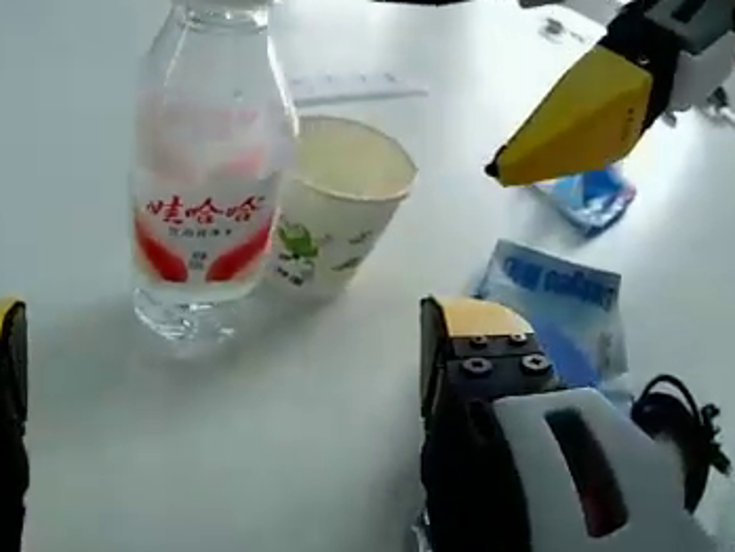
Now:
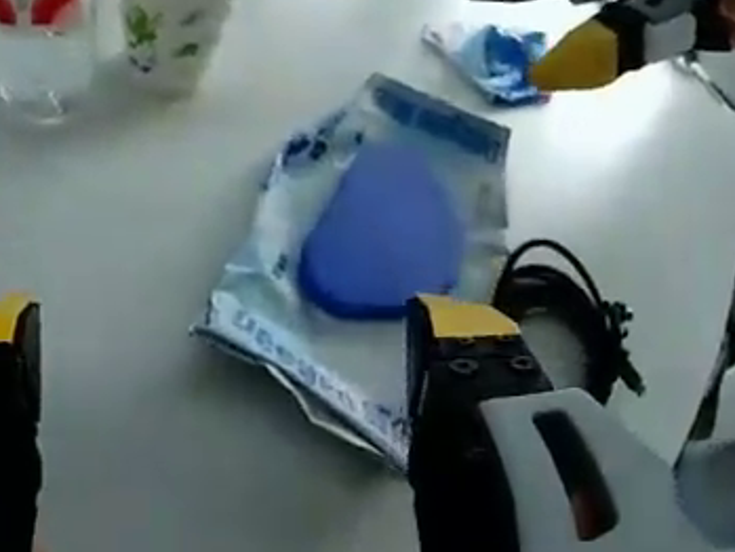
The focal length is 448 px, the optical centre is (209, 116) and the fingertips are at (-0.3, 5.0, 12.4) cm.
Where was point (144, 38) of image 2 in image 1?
[301, 255]
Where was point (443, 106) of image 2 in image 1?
[564, 264]
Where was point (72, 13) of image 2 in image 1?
[254, 265]
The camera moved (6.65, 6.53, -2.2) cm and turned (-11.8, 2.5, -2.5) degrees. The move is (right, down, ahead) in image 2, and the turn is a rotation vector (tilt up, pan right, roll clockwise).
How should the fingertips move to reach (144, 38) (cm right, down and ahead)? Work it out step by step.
Same point in image 1: (301, 255)
Lens distortion: small
Corrected for the turn = (301, 255) rotated by (11.8, -2.5, 2.5) degrees = (274, 161)
Shift in x = 274 - 144 = 130 px
Pixels from centre = 274 - 209 = 65 px
Depth = (focal length * move right - pixels from centre * move ahead) / shift = (448 * 6.65 - 65 * (-2.2)) / 130 = (2979.2 - (-143)) / 130 = 3122.2 / 130 = 24.0 cm
Right of the camera = (x - centre x) * depth / focal length = (144 - 209) * 24.0 / 448 = -3.5 cm
Down from the camera = (y - centre y) * depth / focal length = (38 - 116) * 24.0 / 448 = -4.2 cm
From the fingertips = (right, down, depth) - fingertips = (-3.5, -4.2, 24.0) - (-0.3, 5.0, 12.4) = (-3.2, -9.2, 11.6) cm
Is that point where the fingertips would close? no
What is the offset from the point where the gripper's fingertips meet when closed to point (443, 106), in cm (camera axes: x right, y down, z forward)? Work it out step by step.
Same point in image 1: (564, 264)
Lens distortion: too large to triangulate
Estimated depth ~ 25.2 cm
Right of the camera ~ 14.5 cm
Down from the camera ~ -0.6 cm
From the fingertips = (right, down, depth) - fingertips = (14.5, -0.6, 25.2) - (-0.3, 5.0, 12.4) = (14.8, -5.6, 12.8) cm
Is that point where the fingertips would close? no
